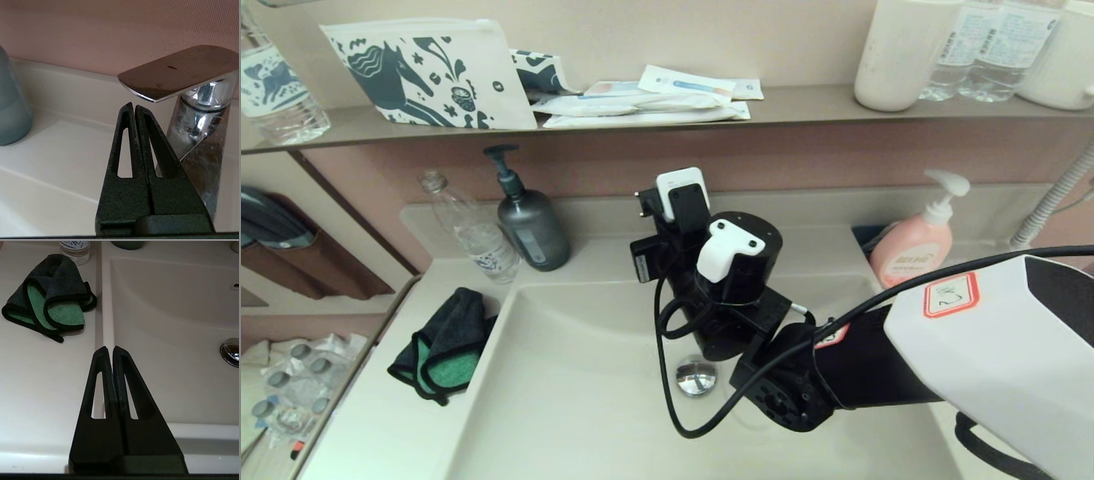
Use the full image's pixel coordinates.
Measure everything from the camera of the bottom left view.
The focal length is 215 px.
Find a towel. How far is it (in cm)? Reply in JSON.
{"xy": [51, 298], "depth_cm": 34.0}
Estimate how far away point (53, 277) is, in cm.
35.4
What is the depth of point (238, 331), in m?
0.476
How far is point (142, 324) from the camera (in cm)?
44.5
